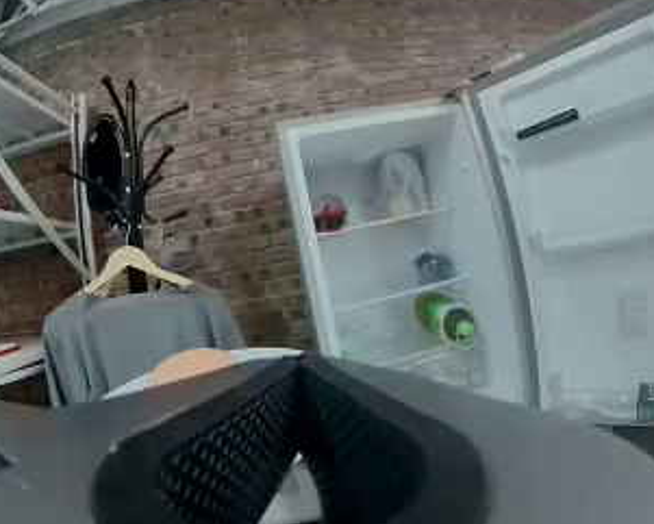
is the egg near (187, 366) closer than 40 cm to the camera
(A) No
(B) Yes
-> (B)
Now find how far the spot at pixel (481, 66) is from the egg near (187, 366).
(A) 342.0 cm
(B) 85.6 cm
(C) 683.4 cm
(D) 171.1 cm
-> (D)
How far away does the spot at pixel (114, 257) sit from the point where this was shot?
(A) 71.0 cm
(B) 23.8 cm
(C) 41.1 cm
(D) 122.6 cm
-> (A)
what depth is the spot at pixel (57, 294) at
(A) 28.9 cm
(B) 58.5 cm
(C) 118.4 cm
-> (C)
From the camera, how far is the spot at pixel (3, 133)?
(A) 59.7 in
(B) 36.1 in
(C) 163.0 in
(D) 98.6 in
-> (B)
